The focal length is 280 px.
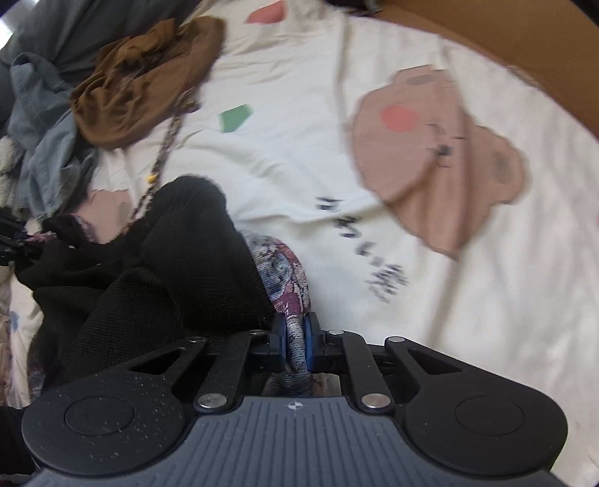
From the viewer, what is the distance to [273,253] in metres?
0.143

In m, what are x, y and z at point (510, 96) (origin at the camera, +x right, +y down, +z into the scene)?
(0.247, -0.184, 0.211)

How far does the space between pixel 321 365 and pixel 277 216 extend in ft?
0.509

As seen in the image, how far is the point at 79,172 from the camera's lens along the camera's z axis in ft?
1.074

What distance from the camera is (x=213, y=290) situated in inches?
5.24

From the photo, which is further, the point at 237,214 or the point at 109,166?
the point at 109,166

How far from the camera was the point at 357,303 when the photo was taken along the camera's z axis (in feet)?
0.615

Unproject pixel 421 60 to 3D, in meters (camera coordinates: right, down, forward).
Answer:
(0.154, -0.242, 0.258)

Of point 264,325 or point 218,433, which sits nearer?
point 218,433

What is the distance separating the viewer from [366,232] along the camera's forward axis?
0.203 meters

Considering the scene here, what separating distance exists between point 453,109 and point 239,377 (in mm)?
283

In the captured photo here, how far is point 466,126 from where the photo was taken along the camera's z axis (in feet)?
0.699

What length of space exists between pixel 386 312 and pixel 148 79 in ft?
1.630

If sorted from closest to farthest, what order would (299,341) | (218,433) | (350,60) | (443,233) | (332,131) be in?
(218,433), (299,341), (443,233), (332,131), (350,60)

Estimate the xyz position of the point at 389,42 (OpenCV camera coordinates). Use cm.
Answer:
(12.6, -29.1, 28.3)

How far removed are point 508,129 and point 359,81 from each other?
0.174 metres

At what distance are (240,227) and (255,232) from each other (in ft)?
0.055

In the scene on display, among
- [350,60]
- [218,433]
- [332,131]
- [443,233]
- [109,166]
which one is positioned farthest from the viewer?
[109,166]

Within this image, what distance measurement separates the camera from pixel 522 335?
0.471ft

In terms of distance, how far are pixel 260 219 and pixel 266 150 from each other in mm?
80

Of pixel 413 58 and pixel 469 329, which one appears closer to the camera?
pixel 469 329

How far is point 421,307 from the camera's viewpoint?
6.75 inches

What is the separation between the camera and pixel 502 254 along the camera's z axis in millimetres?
169
